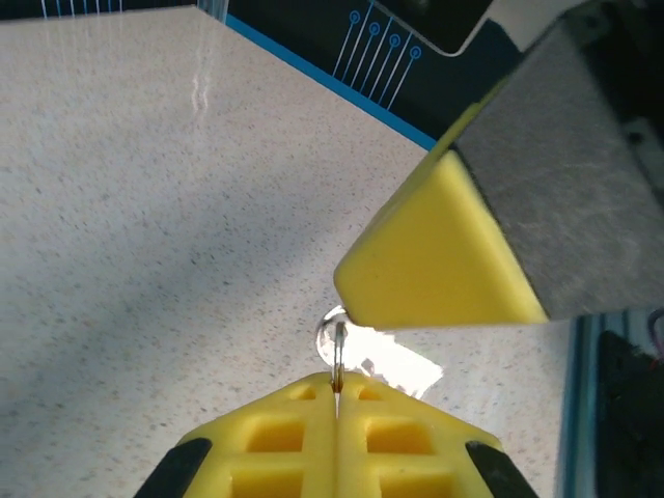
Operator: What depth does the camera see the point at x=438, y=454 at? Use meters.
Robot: 0.060 m.
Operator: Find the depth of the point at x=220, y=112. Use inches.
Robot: 18.8 in.
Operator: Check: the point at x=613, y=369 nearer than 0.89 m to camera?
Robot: Yes.
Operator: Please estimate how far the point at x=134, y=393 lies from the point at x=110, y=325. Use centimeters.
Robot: 5.1 cm.
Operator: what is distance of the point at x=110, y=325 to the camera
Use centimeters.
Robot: 26.6 cm.
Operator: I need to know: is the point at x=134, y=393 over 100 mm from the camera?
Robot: Yes.
